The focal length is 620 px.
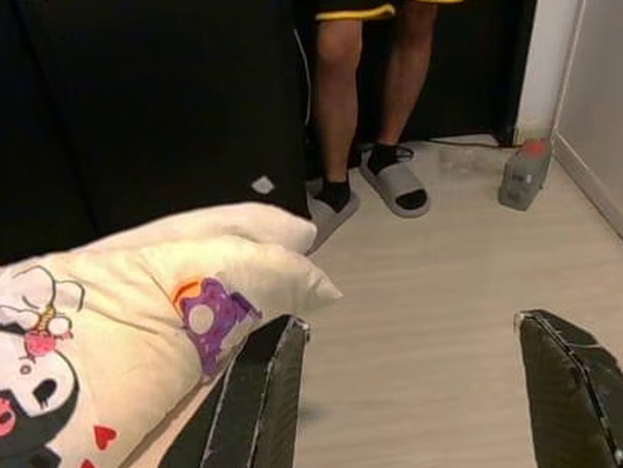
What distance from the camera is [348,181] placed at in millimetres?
1519

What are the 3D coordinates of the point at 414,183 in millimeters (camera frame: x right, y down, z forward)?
(261, -127, 1565)

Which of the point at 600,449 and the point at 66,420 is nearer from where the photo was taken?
the point at 600,449

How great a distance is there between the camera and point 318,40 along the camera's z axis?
1196 mm

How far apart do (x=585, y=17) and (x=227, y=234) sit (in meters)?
1.23

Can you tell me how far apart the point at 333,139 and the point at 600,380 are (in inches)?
51.95

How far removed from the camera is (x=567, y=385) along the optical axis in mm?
84

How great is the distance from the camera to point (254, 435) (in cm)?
7.8

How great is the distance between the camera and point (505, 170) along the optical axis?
4.992 feet

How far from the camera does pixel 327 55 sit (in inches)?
47.26

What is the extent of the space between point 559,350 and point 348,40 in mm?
1156

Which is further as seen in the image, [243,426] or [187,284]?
[187,284]

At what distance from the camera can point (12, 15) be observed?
1071 mm

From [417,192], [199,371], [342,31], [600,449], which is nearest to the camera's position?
[600,449]

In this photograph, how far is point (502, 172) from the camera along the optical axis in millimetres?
1658

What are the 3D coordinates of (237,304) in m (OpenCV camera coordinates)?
(-0.077, 0.076, 0.675)

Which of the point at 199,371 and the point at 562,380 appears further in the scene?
the point at 199,371

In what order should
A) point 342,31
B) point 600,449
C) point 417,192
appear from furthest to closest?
1. point 417,192
2. point 342,31
3. point 600,449

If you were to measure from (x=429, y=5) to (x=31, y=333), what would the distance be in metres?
1.05

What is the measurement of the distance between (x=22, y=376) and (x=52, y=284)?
0.307 feet

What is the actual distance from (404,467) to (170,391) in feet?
1.70

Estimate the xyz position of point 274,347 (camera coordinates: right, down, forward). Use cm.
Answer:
(-0.6, 1.8, 9.7)

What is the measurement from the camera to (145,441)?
0.64 m
